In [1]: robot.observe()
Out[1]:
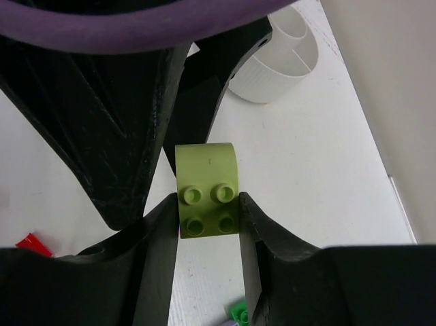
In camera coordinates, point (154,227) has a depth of 9.5 cm.
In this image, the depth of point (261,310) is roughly 7.3 cm.
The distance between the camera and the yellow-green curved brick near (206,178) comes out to 13.7 cm.
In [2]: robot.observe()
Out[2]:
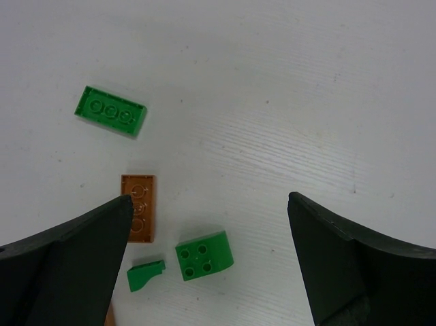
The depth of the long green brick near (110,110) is 26.7 cm.
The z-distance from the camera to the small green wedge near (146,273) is 24.3 cm.
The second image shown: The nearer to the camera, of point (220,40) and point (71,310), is point (71,310).
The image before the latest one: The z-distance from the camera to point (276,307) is 6.2 cm.
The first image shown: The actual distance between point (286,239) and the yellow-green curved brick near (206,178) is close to 6.2 cm.
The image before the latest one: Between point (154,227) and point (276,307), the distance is 5.0 cm.
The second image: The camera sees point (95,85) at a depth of 27.6 cm.
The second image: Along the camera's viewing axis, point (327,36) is 28.0 cm out.
